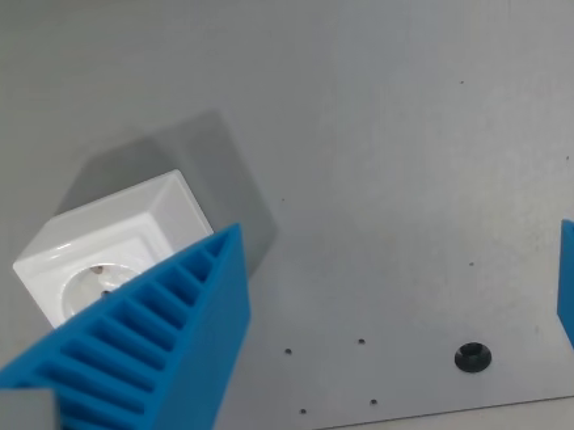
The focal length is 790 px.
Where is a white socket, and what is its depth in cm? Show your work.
Location: (109, 247)
Edges: (26, 288), (191, 190)
Apparent size = √((191 − 26)² + (288 − 190)²) = 192 px
Physical size ≈ 7.5 cm
Distance = focal length × physical size ÷ apparent size = 790 × 7.5 ÷ 192 = 30.9 cm
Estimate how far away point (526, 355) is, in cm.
38.8
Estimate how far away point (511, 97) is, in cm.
33.1
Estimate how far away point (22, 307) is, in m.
0.372
